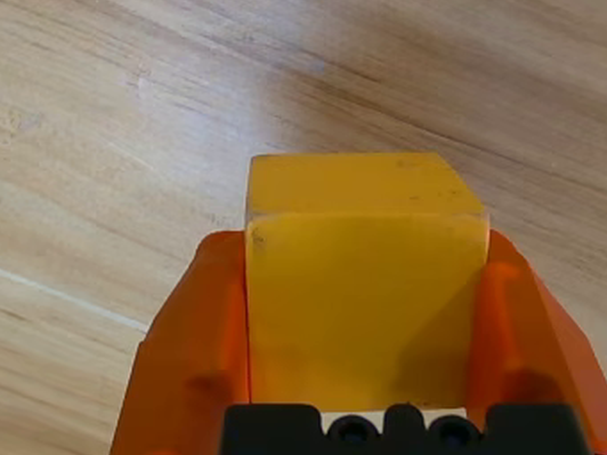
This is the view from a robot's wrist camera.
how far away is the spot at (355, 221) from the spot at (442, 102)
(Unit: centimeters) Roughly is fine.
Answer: 9
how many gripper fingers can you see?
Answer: there are two gripper fingers.
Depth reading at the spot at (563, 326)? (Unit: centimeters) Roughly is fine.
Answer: 11
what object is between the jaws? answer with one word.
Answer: block
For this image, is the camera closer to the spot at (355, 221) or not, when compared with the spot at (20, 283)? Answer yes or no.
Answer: Yes.
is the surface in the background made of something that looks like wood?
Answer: yes, it looks like wood
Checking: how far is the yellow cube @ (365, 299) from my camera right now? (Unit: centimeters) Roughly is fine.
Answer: 13
